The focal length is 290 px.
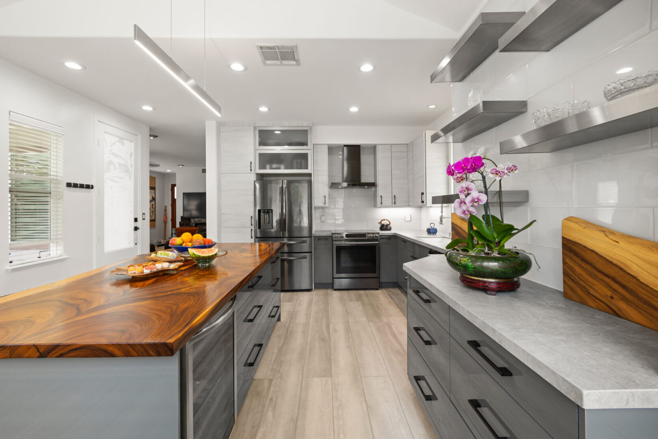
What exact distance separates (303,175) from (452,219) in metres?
3.08

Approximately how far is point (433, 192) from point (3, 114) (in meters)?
4.65

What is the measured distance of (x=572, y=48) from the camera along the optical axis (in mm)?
1259

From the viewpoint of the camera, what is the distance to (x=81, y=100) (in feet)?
12.0

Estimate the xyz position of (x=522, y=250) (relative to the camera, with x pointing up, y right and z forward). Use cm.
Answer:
(-16, 103, 156)

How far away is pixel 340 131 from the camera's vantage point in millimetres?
4953

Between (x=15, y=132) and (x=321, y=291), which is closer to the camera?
(x=15, y=132)

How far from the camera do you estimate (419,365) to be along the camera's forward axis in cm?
167

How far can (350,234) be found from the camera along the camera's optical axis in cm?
441

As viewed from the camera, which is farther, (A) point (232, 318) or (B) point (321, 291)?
(B) point (321, 291)

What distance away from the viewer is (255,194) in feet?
14.9

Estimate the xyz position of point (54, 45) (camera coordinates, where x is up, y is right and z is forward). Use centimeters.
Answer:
(150, -236, 254)

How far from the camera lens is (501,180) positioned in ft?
5.95

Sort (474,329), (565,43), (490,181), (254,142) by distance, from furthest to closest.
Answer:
(254,142) → (490,181) → (565,43) → (474,329)

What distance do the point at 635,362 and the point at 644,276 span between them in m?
0.39

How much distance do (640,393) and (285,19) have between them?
2871 millimetres

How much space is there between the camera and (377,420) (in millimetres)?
1688

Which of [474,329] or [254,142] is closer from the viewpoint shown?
[474,329]

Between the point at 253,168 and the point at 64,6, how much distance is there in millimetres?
2602

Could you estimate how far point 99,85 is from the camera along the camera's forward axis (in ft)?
10.9

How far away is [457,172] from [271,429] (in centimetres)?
166

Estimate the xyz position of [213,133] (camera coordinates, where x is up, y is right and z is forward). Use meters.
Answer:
(1.34, -1.80, 4.61)

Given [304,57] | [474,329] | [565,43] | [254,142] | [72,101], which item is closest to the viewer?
[474,329]
